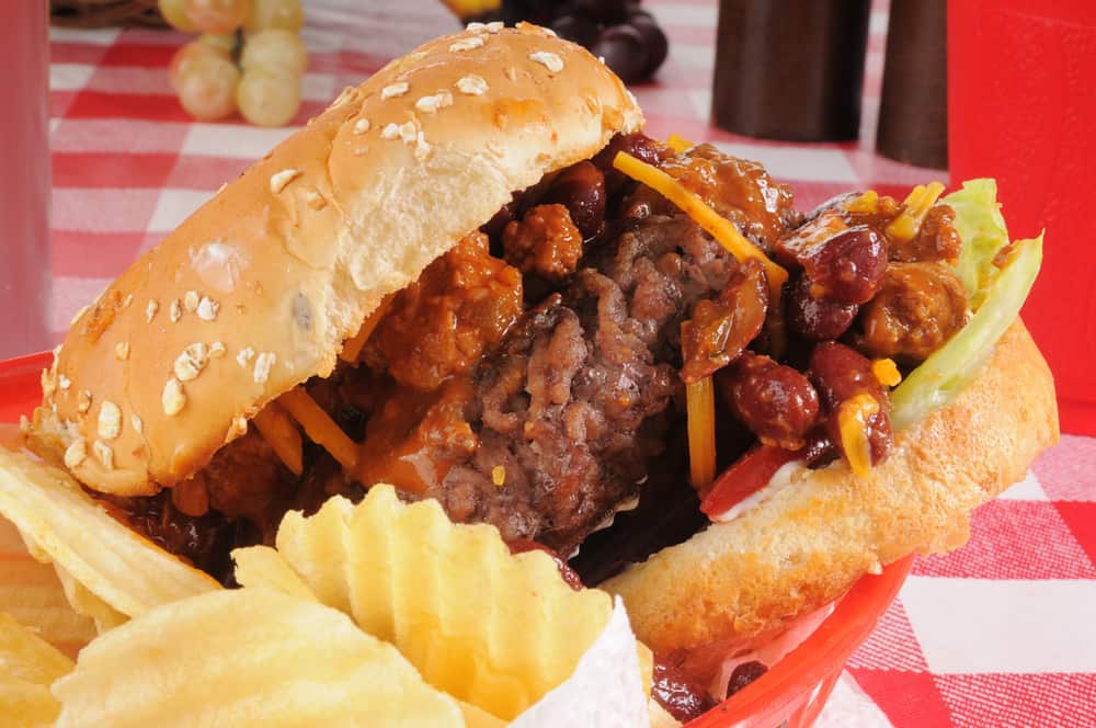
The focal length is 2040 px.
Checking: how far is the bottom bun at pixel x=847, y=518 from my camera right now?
roughly 0.299 m

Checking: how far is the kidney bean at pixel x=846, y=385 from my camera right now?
roughly 0.298 m

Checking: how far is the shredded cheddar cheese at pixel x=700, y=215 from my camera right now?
roughly 0.310 m

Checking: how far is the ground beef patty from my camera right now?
roughly 0.306 m

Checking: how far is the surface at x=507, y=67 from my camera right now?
roughly 0.295 m

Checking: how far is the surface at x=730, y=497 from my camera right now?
roughly 0.304 m

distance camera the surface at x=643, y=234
roughly 0.318 m

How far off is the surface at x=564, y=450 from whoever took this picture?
roughly 0.307 m

